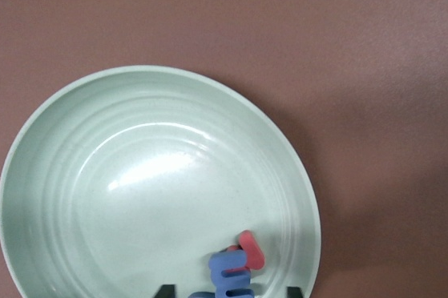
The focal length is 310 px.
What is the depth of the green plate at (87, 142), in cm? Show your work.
True size: about 19.5 cm
Edge pixels: (13, 144), (308, 295)
Size in the image = sqrt((308 - 13)^2 + (295 - 144)^2) = 331 px
Depth = focal length * true size / size in the image = 310 * 19.5 / 331 = 18.3 cm
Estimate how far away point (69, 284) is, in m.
0.22
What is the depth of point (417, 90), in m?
0.18
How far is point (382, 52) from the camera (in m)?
0.18
